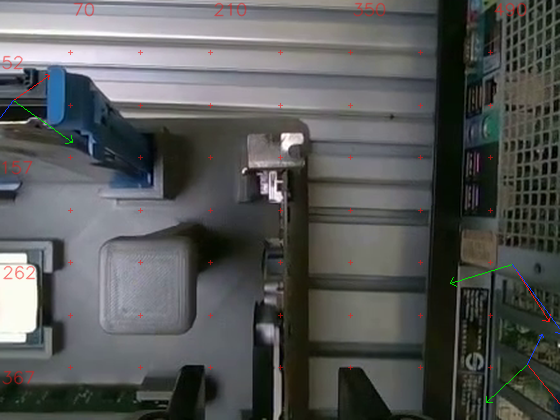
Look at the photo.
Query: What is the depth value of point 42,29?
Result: 0.285 m.
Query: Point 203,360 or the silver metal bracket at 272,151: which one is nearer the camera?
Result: The silver metal bracket at 272,151.
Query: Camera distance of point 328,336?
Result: 0.299 m.
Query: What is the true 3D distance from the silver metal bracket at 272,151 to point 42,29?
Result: 0.202 m.
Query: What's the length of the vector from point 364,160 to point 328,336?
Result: 0.105 m.
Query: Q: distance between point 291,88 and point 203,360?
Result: 0.166 m.
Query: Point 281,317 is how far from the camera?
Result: 0.218 m.
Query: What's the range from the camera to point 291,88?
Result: 0.297 m.
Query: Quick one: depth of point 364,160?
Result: 0.301 m.
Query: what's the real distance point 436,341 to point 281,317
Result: 0.116 m.
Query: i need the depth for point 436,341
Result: 0.290 m.
